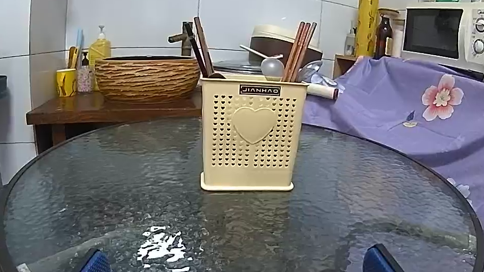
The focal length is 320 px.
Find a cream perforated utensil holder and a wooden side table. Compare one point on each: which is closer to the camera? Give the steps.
Cream perforated utensil holder: at (248, 141), depth: about 42.4 cm
Wooden side table: at (114, 110), depth: about 91.1 cm
Compare the depths: 42.4 < 91.1
Closer: cream perforated utensil holder
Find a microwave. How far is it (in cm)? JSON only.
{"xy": [450, 32], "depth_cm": 87.5}
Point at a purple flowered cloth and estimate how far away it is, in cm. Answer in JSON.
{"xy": [469, 141], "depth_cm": 67.7}
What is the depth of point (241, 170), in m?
0.442
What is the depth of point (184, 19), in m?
1.287
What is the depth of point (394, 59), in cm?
109.3
